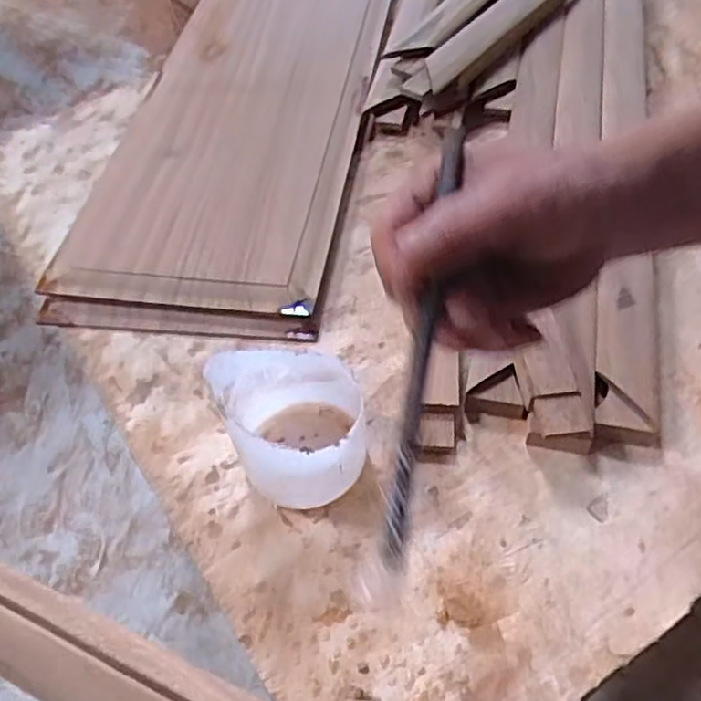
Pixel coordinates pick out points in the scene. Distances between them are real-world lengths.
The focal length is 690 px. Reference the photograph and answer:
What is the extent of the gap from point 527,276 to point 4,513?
1.294 meters

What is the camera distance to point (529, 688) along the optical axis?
0.434m

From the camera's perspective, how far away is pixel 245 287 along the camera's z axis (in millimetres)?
620

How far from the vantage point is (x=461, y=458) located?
1.750 feet

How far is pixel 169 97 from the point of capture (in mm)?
810

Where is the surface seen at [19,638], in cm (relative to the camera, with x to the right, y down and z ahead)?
(-17.2, 15.0, 35.9)

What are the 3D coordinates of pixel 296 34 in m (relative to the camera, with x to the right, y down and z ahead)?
(-0.074, -0.432, 0.943)

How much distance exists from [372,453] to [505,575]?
0.132m

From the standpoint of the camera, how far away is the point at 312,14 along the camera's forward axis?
3.124ft

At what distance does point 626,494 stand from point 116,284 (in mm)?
469

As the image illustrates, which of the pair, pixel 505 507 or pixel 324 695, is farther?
pixel 505 507

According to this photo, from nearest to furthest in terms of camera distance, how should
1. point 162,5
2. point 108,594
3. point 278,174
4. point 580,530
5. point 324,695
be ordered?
point 324,695 < point 580,530 < point 278,174 < point 108,594 < point 162,5

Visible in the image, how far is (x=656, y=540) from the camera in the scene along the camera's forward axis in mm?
484

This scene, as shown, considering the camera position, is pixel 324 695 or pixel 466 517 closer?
pixel 324 695

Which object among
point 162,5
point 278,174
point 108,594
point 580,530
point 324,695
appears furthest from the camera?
point 162,5

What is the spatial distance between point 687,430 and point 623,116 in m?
0.390

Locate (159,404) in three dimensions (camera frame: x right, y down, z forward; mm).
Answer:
(-160, 45, 579)

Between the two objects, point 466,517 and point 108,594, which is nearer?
point 466,517

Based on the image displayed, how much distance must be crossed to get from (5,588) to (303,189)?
0.537 meters

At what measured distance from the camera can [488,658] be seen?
0.445 meters

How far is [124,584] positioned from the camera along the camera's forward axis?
4.032ft

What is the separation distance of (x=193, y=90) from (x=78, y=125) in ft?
0.483

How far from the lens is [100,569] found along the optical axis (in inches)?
49.09
